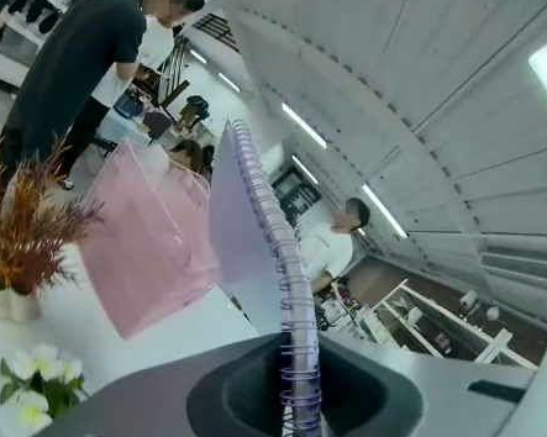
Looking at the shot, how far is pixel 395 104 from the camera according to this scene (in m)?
1.63

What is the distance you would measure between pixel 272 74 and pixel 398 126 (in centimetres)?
298.8

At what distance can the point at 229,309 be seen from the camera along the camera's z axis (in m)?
0.68

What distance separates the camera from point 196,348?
424 millimetres

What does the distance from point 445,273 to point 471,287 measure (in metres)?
0.73

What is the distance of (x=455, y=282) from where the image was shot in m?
2.17

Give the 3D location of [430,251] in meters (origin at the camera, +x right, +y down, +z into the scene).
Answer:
(3.035, 0.555, 2.839)

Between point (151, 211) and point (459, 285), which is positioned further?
point (459, 285)

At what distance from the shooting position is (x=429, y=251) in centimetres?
288.1

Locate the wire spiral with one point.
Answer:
(298,404)

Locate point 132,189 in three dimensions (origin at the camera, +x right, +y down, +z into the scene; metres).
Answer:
(-0.272, -0.062, 0.327)

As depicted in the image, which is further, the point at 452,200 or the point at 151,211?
the point at 452,200

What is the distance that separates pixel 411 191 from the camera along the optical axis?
239.1 cm

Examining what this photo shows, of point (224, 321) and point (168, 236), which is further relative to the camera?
point (224, 321)

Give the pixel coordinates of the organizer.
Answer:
[147,249]

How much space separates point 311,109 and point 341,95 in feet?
3.66

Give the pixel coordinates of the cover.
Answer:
(236, 225)

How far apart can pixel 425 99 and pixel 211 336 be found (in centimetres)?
227.8

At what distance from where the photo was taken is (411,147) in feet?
5.52

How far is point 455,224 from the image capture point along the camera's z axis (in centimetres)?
182.8
